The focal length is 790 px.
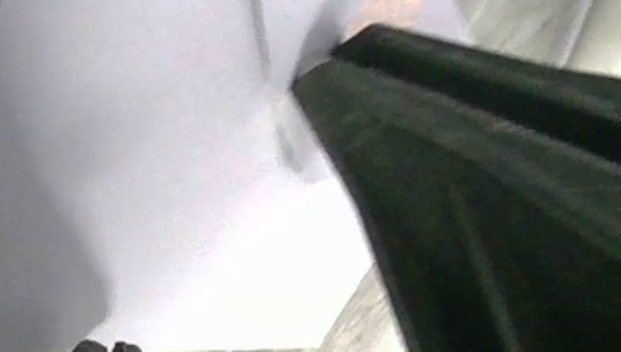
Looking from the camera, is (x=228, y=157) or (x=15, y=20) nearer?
(x=15, y=20)

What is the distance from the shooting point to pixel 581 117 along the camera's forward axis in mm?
154

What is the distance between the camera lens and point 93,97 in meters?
0.12

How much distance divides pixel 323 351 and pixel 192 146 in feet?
0.61

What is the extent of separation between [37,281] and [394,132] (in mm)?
73

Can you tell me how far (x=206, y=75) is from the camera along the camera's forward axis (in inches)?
5.53

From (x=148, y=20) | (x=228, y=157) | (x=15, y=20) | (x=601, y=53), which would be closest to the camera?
(x=15, y=20)

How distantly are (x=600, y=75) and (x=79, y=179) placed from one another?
0.317 feet

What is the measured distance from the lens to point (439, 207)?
0.521 ft

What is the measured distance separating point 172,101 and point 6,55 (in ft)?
0.13

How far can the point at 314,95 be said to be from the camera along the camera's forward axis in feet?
0.54

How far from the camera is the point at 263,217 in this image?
7.63 inches

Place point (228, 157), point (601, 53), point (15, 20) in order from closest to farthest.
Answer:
point (15, 20)
point (228, 157)
point (601, 53)

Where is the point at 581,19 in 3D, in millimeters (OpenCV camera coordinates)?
(111, -65, 373)

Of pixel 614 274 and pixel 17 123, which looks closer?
pixel 17 123

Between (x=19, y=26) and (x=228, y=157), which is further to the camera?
(x=228, y=157)

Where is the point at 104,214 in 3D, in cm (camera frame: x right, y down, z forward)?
(-3.6, 0.6, 13.5)

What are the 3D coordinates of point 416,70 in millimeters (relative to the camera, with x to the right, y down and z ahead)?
(20, -20, 167)

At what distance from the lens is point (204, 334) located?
0.20 metres

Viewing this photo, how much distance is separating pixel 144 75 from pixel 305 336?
17.2 cm

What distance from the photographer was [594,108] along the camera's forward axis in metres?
0.15

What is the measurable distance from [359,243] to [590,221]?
14.3 cm

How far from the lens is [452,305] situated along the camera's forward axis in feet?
0.54
